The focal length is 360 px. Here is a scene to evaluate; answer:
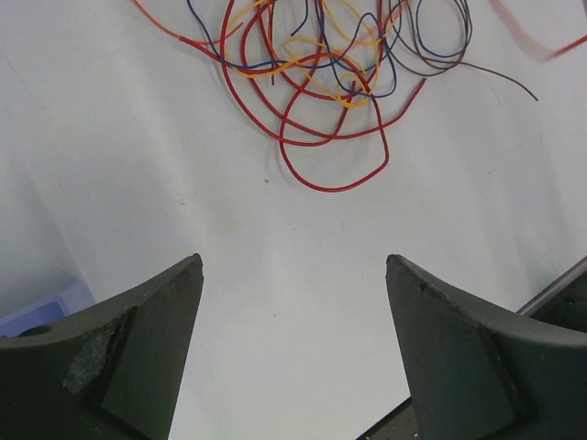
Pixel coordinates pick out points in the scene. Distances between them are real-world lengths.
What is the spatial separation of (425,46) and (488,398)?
38.4 cm

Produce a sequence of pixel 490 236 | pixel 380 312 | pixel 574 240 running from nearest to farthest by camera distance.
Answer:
pixel 380 312 < pixel 490 236 < pixel 574 240

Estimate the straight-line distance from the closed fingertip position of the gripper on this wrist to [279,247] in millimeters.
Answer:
152

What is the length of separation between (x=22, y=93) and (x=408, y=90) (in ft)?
1.061

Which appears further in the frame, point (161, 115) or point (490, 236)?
point (490, 236)

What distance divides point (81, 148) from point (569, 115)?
22.02 inches

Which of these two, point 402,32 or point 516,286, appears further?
point 516,286

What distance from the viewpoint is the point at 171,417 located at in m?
0.115

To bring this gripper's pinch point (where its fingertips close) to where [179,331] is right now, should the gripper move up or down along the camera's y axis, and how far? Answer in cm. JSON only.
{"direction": "down", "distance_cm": 1.9}

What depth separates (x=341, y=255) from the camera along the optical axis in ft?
1.064

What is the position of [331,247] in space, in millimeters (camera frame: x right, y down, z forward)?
(31, 22, 321)

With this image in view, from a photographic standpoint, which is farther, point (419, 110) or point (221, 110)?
point (419, 110)

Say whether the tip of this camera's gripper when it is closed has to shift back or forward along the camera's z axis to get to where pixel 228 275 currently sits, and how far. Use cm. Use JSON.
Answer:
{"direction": "forward", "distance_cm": 13.4}

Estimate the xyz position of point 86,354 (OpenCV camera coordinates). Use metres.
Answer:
(-0.041, 0.026, 0.069)

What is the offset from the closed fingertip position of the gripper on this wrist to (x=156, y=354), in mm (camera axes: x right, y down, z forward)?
(-38, 20, -47)

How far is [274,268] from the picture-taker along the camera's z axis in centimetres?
29.9

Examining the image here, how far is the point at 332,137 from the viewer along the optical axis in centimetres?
31.7

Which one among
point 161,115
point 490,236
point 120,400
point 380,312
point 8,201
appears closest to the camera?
point 120,400

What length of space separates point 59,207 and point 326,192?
0.204 meters

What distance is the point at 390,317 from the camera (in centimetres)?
34.4

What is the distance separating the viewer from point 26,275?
0.231 meters

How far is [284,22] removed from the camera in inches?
12.12

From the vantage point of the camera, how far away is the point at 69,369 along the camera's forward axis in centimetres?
6.4

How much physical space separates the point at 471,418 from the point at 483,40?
0.448 m

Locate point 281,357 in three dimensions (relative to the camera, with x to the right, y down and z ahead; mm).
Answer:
(-13, 112, 299)

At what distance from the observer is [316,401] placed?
1.019ft

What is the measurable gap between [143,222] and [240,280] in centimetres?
8.6
